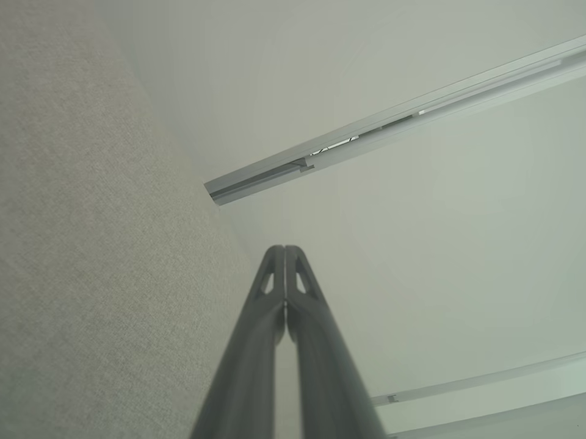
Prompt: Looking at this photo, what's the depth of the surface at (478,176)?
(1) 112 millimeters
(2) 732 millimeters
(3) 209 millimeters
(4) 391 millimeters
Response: (2) 732 millimeters

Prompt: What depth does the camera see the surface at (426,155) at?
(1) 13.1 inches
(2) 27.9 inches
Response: (2) 27.9 inches

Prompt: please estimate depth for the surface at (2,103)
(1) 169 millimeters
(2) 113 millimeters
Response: (1) 169 millimeters

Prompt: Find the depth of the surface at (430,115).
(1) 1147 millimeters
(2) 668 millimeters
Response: (2) 668 millimeters

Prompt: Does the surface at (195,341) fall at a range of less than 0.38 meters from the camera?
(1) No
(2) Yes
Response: (2) Yes

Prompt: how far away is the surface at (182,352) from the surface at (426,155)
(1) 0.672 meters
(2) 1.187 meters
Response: (1) 0.672 meters

